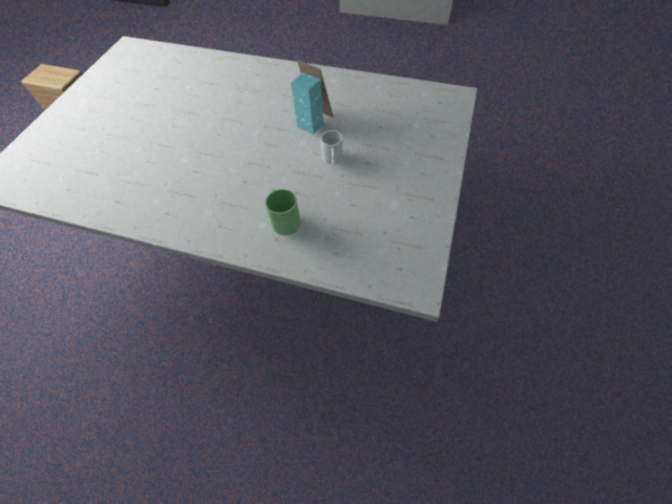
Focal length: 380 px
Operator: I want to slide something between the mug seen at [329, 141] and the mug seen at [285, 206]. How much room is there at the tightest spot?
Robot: 19.4 cm
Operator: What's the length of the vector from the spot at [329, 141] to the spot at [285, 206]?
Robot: 28.1 cm
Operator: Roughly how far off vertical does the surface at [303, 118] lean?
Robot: 0 deg
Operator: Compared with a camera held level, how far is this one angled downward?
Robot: 58 deg
